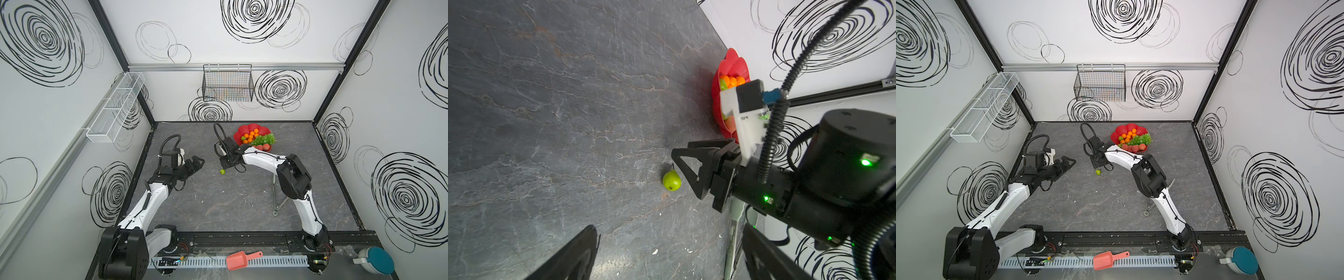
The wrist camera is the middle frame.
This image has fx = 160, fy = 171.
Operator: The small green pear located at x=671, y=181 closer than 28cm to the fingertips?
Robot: Yep
